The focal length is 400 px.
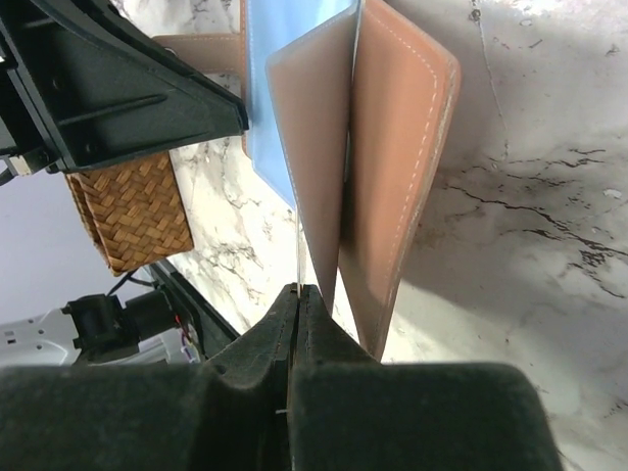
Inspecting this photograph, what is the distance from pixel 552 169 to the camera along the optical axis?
10.3 centimetres

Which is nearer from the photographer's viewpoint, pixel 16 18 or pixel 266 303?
pixel 16 18

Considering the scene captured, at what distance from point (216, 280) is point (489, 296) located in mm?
304

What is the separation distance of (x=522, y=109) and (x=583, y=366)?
76 millimetres

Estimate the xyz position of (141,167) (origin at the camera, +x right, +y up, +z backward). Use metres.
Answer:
(-0.158, 0.063, -0.367)

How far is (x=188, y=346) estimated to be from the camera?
0.631 metres

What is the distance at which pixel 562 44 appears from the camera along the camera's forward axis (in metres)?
0.093

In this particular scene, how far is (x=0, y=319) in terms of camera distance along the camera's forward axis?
2.360ft

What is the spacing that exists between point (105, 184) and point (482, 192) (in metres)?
0.330

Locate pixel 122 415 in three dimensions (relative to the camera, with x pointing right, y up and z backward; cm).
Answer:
(-1.5, -1.4, -3.1)

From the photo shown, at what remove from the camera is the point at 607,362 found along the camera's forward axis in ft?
0.354

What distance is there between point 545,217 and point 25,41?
206 mm

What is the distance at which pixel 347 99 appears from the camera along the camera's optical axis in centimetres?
12.2

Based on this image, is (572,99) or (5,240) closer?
(572,99)

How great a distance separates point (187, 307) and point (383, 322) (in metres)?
0.460

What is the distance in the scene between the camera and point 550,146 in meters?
0.102

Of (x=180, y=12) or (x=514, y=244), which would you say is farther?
(x=180, y=12)

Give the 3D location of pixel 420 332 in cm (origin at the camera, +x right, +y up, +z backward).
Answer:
(4.5, -4.1, -16.9)

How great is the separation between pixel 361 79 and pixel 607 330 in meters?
0.096

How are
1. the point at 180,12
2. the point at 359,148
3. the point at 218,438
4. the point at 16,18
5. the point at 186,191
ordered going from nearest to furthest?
1. the point at 218,438
2. the point at 359,148
3. the point at 16,18
4. the point at 180,12
5. the point at 186,191

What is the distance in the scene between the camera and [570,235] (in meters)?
0.105

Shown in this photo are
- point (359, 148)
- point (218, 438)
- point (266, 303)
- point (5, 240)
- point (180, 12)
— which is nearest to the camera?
point (218, 438)

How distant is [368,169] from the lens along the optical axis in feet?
0.367
